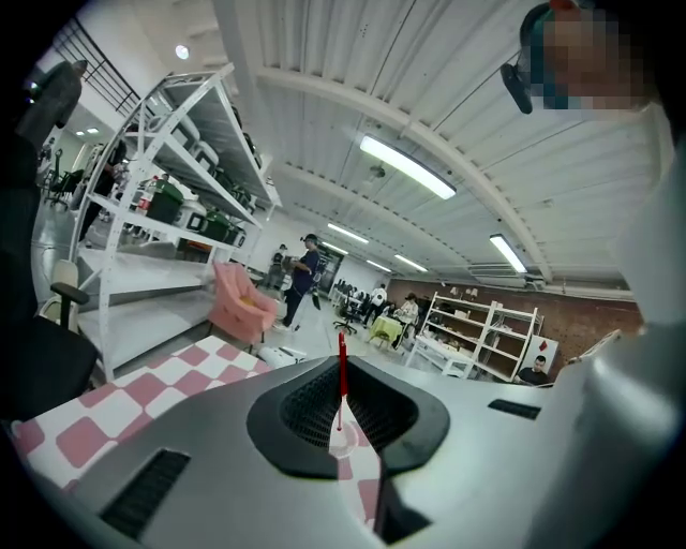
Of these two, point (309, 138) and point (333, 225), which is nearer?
point (309, 138)

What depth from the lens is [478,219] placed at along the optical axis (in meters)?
2.063

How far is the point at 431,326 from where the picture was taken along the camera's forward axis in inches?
168.95

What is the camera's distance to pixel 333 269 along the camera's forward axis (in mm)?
5250

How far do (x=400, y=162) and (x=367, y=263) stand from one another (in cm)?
389.9

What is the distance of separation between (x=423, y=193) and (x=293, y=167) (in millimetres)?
2519

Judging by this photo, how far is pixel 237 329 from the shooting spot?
129.5 cm

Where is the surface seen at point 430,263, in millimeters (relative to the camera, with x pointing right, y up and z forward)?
(2692, 374, 4586)

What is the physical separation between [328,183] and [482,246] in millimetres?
3382

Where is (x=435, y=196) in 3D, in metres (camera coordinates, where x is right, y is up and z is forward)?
(1.435, 1.213, 2.143)

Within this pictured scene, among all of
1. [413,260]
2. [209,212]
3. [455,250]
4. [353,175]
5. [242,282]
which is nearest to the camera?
[209,212]

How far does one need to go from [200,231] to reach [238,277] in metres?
0.679

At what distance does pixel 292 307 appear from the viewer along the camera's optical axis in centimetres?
267.2

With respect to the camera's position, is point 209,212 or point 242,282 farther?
point 242,282

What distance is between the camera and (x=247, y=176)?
5.055 feet

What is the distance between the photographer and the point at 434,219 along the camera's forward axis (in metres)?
2.723

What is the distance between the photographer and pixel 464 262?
3.561m

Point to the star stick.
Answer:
[342,370]
